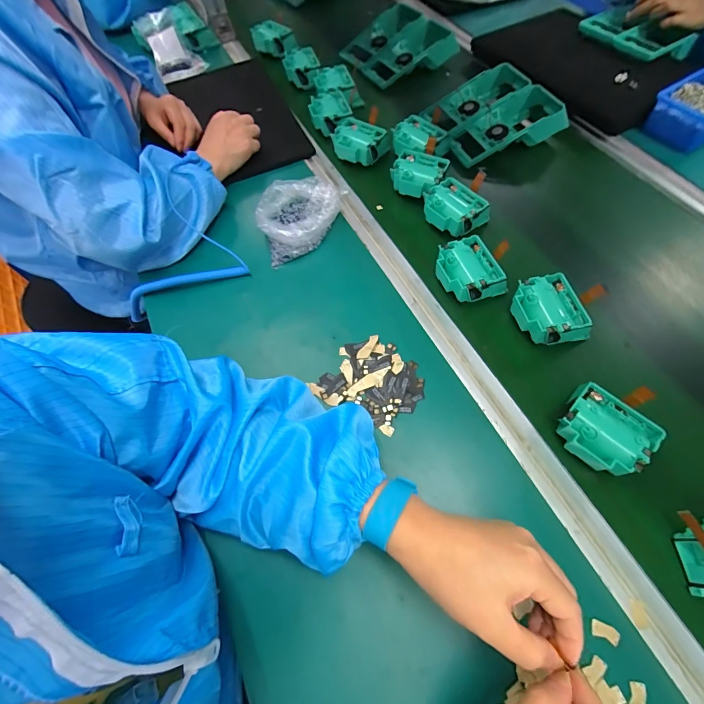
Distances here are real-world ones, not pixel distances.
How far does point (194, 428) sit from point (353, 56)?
34.19 inches

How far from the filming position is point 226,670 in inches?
11.54

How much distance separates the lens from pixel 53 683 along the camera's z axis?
148mm

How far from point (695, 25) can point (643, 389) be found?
77.4cm

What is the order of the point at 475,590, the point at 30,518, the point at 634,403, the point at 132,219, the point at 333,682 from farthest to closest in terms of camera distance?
the point at 132,219, the point at 634,403, the point at 333,682, the point at 475,590, the point at 30,518

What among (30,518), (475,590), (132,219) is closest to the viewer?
(30,518)

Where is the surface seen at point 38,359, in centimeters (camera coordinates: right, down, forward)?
(-18.4, 0.5, 20.8)

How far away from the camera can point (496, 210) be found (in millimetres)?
586

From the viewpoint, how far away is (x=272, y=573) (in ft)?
1.050

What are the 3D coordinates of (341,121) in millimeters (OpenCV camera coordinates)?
(-17, -382, 589)

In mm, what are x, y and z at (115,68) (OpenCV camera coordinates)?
(-355, -424, 532)

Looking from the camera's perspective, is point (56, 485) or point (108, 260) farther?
point (108, 260)

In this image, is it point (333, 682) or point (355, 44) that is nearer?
point (333, 682)

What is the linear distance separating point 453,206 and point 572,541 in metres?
0.415

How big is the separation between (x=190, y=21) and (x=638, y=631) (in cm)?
121.2

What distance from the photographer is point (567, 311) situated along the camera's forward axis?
39.9cm

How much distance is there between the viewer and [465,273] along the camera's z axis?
0.427m

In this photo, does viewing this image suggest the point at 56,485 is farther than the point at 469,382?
No

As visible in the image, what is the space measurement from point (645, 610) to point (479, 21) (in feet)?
4.022

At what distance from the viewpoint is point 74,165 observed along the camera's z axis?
382 mm

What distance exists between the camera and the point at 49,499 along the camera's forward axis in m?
0.194

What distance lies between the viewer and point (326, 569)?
283 mm

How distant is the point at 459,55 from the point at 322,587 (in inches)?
38.26
